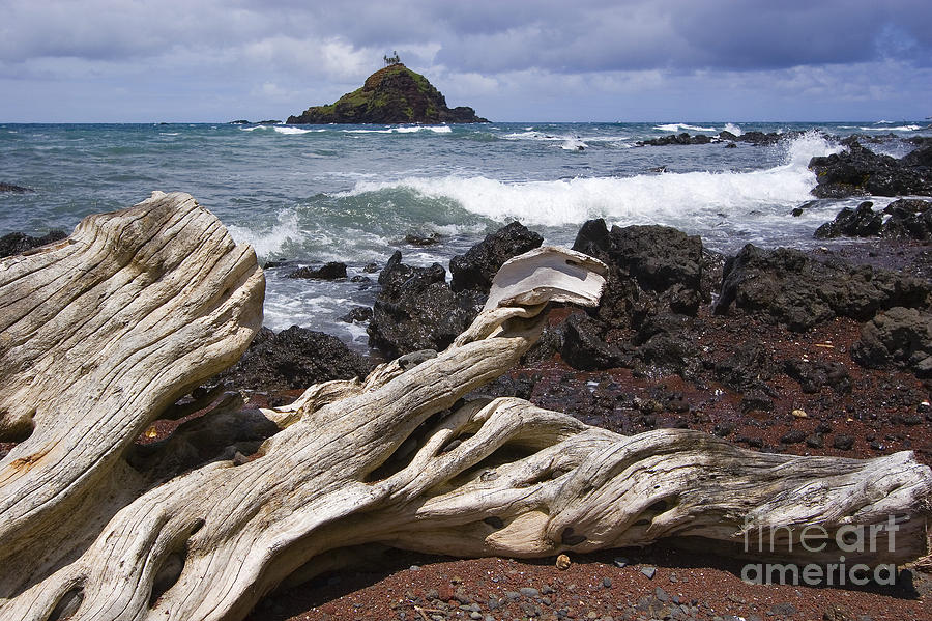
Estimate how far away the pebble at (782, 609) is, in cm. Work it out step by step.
Edges: (770, 608), (796, 610)
Actual size ≈ 13.9 cm
Size in pixels = √((796 − 770)² + (610 − 608)²) = 26 px
Focal length ≈ 700 px
Distance from the camera = focal length × actual size ÷ size in pixels = 700 × 13.9 ÷ 26 = 374.2 cm
